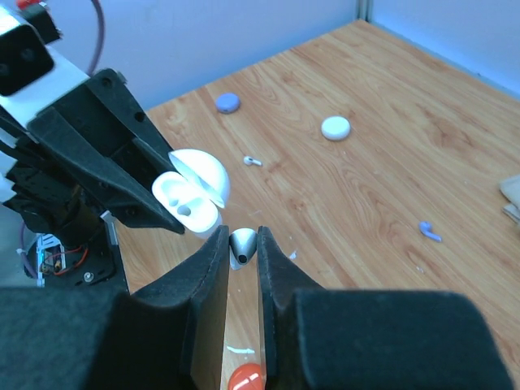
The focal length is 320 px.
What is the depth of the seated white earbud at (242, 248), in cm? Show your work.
Real size ≈ 1.7 cm
Edge pixels: (242, 228), (242, 266)
Size in the image = 266 - 228 = 38 px
Distance = focal length × real size / size in the image = 320 × 1.7 / 38 = 14.3 cm
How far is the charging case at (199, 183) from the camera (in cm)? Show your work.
Real size ≈ 4.2 cm
Edge pixels: (170, 213), (220, 163)
Size in the image = √((220 - 170)² + (213 - 163)²) = 71 px
Distance = focal length × real size / size in the image = 320 × 4.2 / 71 = 18.9 cm
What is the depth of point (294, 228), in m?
0.461
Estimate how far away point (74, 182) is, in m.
0.339
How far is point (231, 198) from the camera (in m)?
0.515
